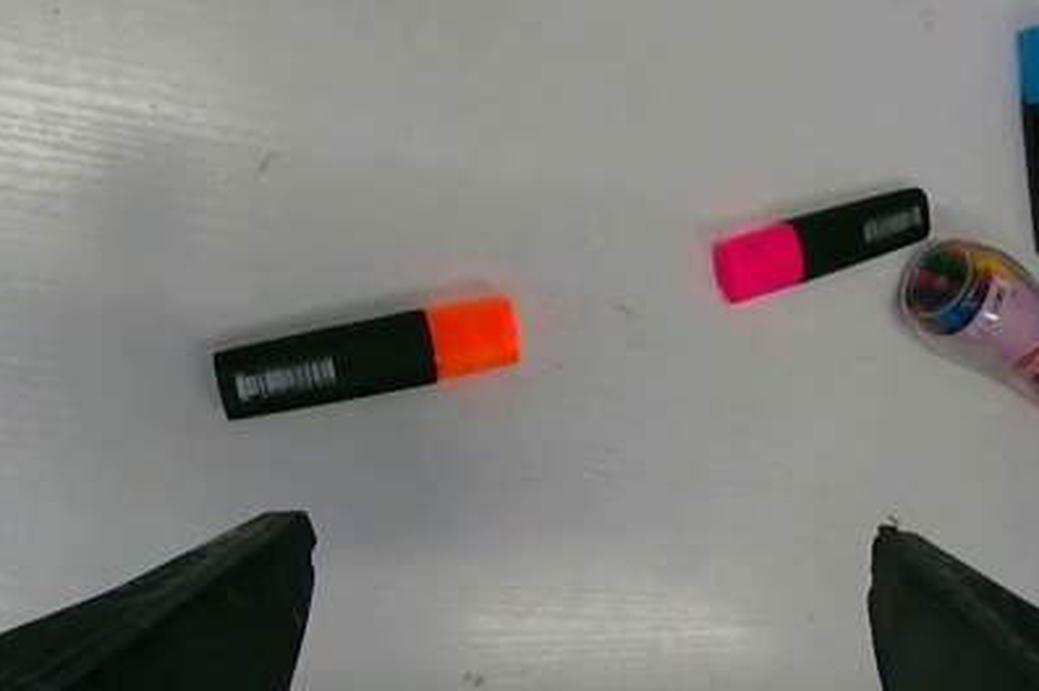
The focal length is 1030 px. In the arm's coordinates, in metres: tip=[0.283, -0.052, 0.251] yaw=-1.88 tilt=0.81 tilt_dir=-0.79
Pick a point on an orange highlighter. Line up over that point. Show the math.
Orange highlighter: pixel (464, 338)
Spot straight below the gripper: (319, 363)
Gap right in the picture: about 0.051 m
Gap up in the picture: about 0.007 m
Picture right, in the arm's axes = (cos(yaw), sin(yaw)) = (cos(-1.88), sin(-1.88)) = (-0.304, -0.953)
Picture up, in the arm's axes = (-sin(yaw), cos(yaw)) = (0.953, -0.304)
Move = gap right * picture right + gap up * picture up = 0.051 * (-0.304, -0.953) + 0.007 * (0.953, -0.304) = (-0.009, -0.051) m
New position = tip + move = (0.283, -0.052) + (-0.009, -0.051) = (0.274, -0.103) m
Distance to move = sqrt((-0.009)^2 + (-0.051)^2) = 0.052 m
Lined up to begin with (within 0.02 m)? 0.052 >= 0.02, so no
